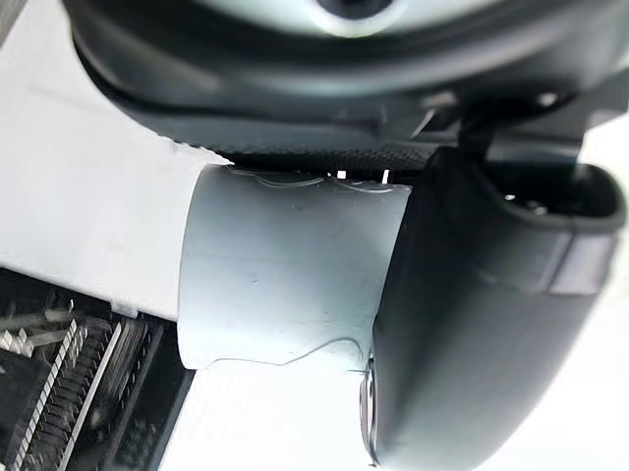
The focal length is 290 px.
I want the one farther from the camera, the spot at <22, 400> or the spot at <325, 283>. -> the spot at <22, 400>
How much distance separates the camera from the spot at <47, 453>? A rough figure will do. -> ~0.61m
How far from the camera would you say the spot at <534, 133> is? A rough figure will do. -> ~0.04m
